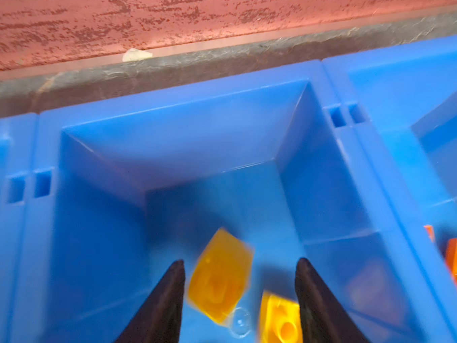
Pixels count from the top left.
**Question:** State the gripper-frame displacement from the fingertips to the blurred yellow lego at <220, 277>. In centimeters, please.
**Answer:** 1.1 centimeters to the left, 4.0 centimeters down, 2.6 centimeters forward

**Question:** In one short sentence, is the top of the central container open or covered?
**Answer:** The top of the central container is open.

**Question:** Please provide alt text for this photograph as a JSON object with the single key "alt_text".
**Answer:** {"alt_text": "Two dark gripper fingers reaching into a blue plastic bin that contains small yellow-orange blocks."}

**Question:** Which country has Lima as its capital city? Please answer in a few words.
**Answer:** Peru

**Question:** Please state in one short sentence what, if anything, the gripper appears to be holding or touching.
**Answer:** A small object appears to be at or near the right fingertip, but it is unclear whether the gripper is touching it.

